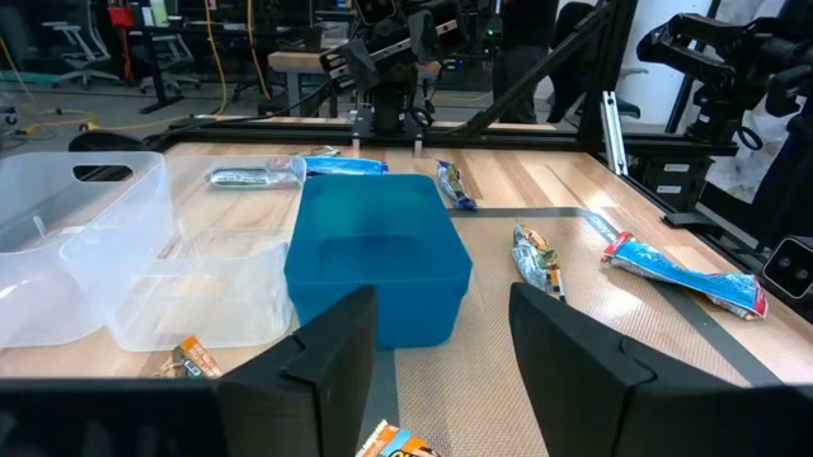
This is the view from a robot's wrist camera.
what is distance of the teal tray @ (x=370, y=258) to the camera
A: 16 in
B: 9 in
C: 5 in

A: 16 in

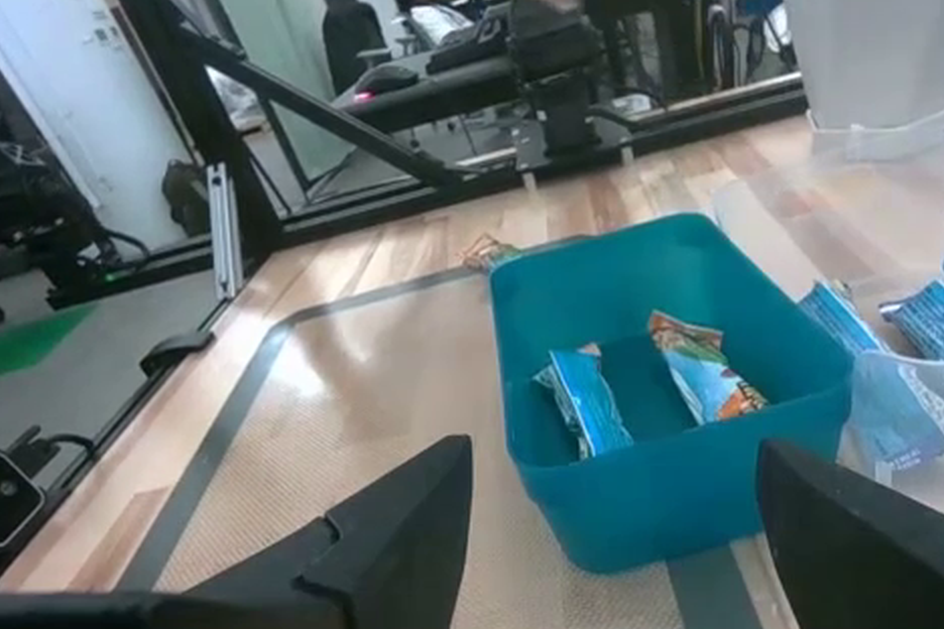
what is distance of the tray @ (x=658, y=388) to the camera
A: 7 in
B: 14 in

B: 14 in

